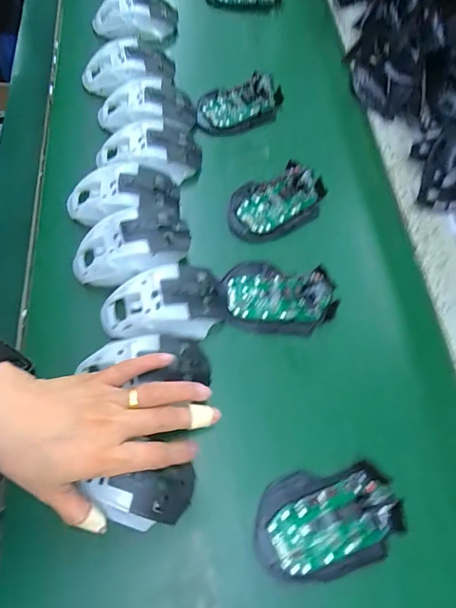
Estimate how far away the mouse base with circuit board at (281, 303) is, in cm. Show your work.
Endpoints: (224, 295), (339, 302)
Real span ≈ 11.1 cm
Span in the image = √((339 − 224)² + (302 − 295)²) = 115 px
Focal length ≈ 390 px
Depth = focal length × real span ÷ span in the image = 390 × 11.1 ÷ 115 = 37.6 cm
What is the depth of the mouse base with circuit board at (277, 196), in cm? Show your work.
Endpoints: (229, 227), (321, 179)
Real span ≈ 11.3 cm
Span in the image = √((321 − 229)² + (227 − 179)²) = 104 px
Depth = focal length × real span ÷ span in the image = 390 × 11.3 ÷ 104 = 42.4 cm
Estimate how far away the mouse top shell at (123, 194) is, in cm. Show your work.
Endpoints: (66, 206), (178, 188)
Real span ≈ 11.8 cm
Span in the image = √((178 − 66)² + (206 − 188)²) = 113 px
Depth = focal length × real span ÷ span in the image = 390 × 11.8 ÷ 113 = 40.7 cm
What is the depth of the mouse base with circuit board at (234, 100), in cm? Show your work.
Endpoints: (195, 124), (281, 87)
Real span ≈ 11.5 cm
Span in the image = √((281 − 195)² + (124 − 87)²) = 94 px
Depth = focal length × real span ÷ span in the image = 390 × 11.5 ÷ 94 = 47.7 cm
